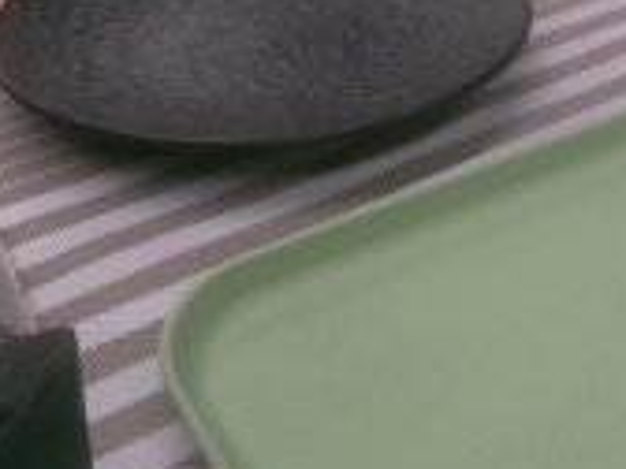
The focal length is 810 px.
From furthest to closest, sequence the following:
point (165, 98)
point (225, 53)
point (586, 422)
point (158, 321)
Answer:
point (225, 53)
point (165, 98)
point (158, 321)
point (586, 422)

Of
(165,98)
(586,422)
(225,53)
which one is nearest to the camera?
(586,422)

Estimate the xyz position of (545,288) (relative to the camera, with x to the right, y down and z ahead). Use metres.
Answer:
(0.065, 0.015, 0.220)

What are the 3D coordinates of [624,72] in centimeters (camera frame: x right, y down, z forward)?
(12.3, -6.3, 31.9)

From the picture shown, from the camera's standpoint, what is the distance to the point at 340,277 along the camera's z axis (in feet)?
0.74

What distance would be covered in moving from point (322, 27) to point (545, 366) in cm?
18.6

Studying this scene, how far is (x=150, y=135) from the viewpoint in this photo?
0.25m

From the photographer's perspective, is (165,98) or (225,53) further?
(225,53)

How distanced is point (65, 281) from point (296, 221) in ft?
0.23

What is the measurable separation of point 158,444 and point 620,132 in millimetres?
180

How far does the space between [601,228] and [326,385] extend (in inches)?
3.96

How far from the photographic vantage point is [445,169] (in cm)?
27.2

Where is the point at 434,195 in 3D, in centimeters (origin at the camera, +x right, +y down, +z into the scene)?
(3.6, -1.1, 24.2)

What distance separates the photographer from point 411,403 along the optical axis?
19.2 cm

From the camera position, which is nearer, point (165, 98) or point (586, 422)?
point (586, 422)

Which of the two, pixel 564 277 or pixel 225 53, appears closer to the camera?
pixel 564 277

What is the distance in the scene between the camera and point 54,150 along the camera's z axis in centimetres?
29.4

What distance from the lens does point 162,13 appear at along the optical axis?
0.35 m

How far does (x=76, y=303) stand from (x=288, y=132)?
0.279ft

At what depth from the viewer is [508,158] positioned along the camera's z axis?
0.827 feet

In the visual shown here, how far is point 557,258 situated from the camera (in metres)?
0.23

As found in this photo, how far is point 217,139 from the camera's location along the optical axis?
254 millimetres
